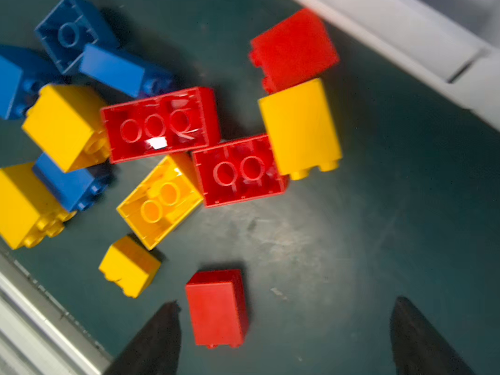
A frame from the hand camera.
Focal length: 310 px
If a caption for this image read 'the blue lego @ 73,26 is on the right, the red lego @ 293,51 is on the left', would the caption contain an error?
yes
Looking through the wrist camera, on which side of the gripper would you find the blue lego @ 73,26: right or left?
left
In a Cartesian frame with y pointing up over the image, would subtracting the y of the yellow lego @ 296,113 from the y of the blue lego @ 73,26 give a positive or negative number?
positive
